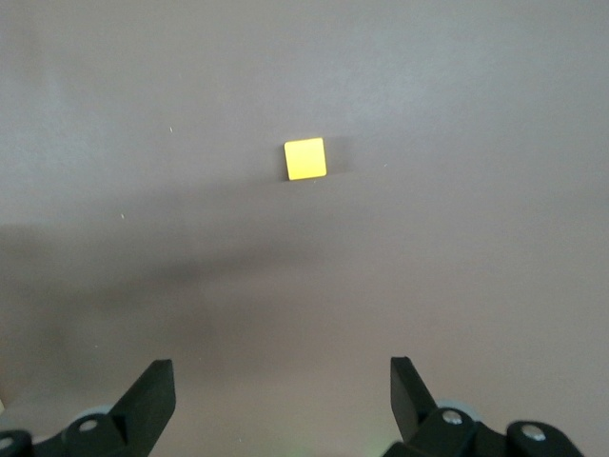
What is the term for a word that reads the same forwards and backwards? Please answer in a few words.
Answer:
A palindrome
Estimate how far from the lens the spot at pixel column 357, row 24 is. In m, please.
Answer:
The depth of the spot at pixel column 357, row 24 is 0.481 m.
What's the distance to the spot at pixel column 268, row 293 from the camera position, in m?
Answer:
In camera coordinates, the spot at pixel column 268, row 293 has a depth of 0.584 m.
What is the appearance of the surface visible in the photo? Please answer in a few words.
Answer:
Smooth, plain and greyish
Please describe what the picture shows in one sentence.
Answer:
A small yellow block rests on a plain greyish surface, with two black gripper fingers visible at the bottom of the view.
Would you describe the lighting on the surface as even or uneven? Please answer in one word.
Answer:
Uneven
